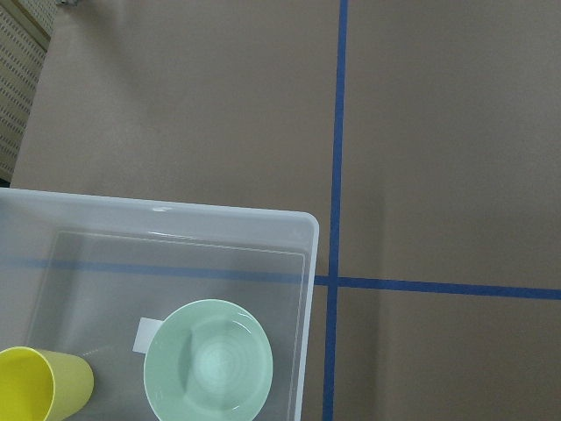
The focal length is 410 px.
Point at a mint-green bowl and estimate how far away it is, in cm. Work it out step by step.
Pixel: (209, 357)
Endpoints: (145, 360), (272, 360)
Apparent span = 272 - 145 = 127 px
True span: about 11.7 cm
Depth = focal length * true span / apparent span = 410 * 11.7 / 127 = 37.8 cm
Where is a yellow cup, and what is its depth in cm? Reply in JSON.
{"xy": [46, 385], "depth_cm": 41.5}
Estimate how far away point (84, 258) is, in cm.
45.5
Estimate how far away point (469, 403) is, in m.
0.372
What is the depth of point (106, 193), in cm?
47.7
